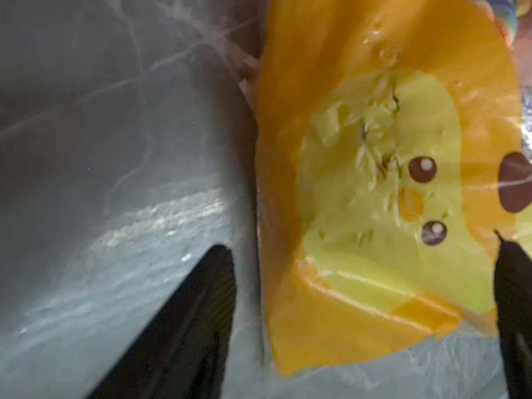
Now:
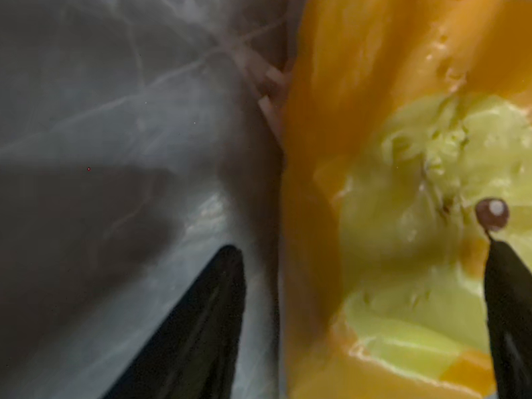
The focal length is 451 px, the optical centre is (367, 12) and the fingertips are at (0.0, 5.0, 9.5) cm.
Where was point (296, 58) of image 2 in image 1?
[265, 47]
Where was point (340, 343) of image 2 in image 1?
[303, 275]
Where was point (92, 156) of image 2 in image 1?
[104, 123]
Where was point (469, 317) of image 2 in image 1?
[406, 254]
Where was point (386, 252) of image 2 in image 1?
[335, 198]
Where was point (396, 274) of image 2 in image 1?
[345, 217]
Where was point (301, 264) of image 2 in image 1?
[271, 211]
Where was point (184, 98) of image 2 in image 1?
[176, 80]
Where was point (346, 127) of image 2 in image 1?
[299, 98]
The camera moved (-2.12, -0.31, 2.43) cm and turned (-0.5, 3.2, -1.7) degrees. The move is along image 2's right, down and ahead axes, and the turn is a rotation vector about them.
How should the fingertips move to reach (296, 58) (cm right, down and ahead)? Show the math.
Same point in image 1: (265, 47)
Lens distortion: small
With the camera's turn undone = (265, 47) rotated by (0.5, -3.2, 1.7) degrees = (237, 40)
Parallax in x = 237 - 296 = -59 px
Pixels from centre = 237 - 367 = -130 px
Depth = (focal length * move right - pixels from centre * move ahead) / parallax = (451 * (-2.12) - (-130) * 2.43) / (-59) = (-956.12 - (-315.9)) / (-59) = -640.22 / (-59) = 10.9 cm
Right of the camera = (x - centre x) * depth / focal length = (296 - 367) * 10.9 / 451 = -1.7 cm
Down from the camera = (y - centre y) * depth / focal length = (58 - 12) * 10.9 / 451 = 1.1 cm
Offset = (right, down, depth) - fingertips = (-1.7, 1.1, 10.9) - (0.0, 5.0, 9.5) = (-1.7, -3.9, 1.4) cm
Between the fingers? no
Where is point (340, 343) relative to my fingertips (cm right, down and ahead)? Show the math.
Same point in image 1: (303, 275)
Lens distortion: small
With the camera's turn undone = (303, 275) rotated by (0.5, -3.2, 1.7) degrees = (270, 270)
Parallax in y = 270 - 343 = -73 px
Pixels from centre = 270 - 12 = 258 px
Depth = (focal length * move down - pixels from centre * move ahead) / parallax = (451 * (-0.31) - 258 * 2.43) / (-73) = (-139.81 - 626.94) / (-73) = -766.75 / (-73) = 10.5 cm
Right of the camera ~ -0.6 cm
Down from the camera ~ 7.2 cm
Offset = (right, down, depth) - fingertips = (-0.6, 7.2, 10.5) - (0.0, 5.0, 9.5) = (-0.6, 2.2, 1.0) cm
Between the fingers? no
